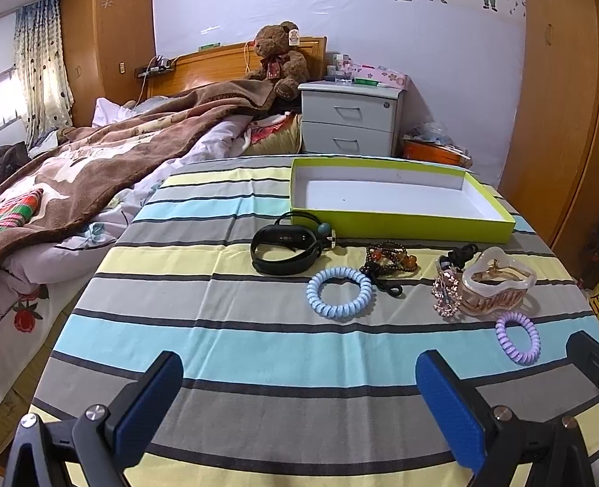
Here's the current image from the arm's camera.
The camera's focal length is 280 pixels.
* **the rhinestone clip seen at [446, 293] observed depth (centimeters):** 21.2
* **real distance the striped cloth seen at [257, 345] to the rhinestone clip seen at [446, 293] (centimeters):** 16.0
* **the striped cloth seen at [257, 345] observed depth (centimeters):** 18.6
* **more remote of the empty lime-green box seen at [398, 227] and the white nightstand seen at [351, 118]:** white nightstand
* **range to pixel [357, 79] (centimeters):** 113.1
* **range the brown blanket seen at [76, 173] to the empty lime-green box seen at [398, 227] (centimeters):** 92.3
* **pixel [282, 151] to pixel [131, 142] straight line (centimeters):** 63.6
